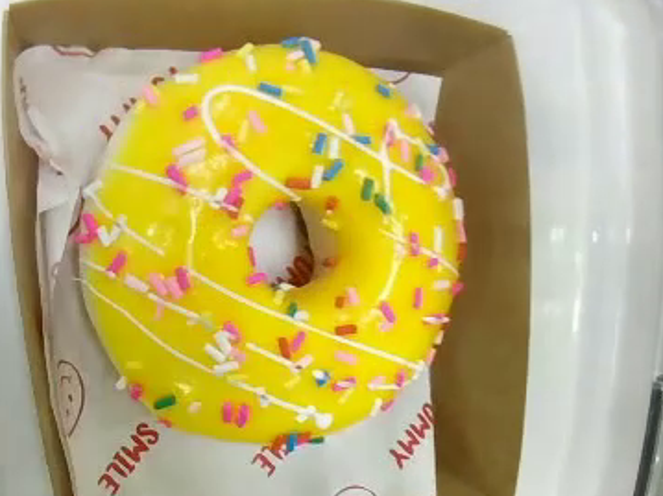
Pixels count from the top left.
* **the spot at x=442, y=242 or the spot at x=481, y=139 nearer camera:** The spot at x=442, y=242.
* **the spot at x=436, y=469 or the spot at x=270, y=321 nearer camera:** The spot at x=270, y=321.
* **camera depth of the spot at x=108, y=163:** 5.1 in.
